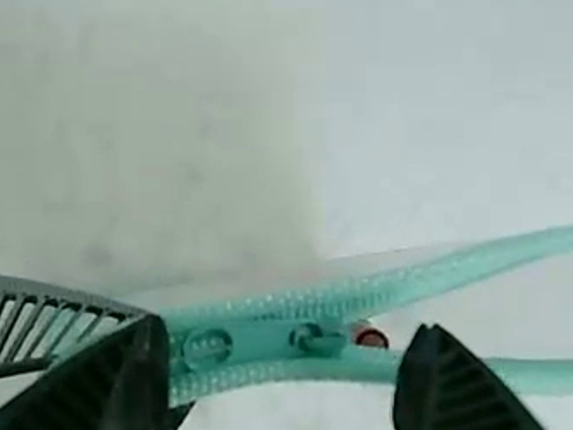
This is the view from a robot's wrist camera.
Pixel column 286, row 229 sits thirty-five centimetres from the camera.
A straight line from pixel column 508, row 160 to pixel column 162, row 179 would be sixteen centimetres long.
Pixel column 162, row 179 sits thirty-four centimetres from the camera.
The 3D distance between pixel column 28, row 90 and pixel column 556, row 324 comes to twenty-six centimetres.
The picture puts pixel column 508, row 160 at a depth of thirty-eight centimetres.
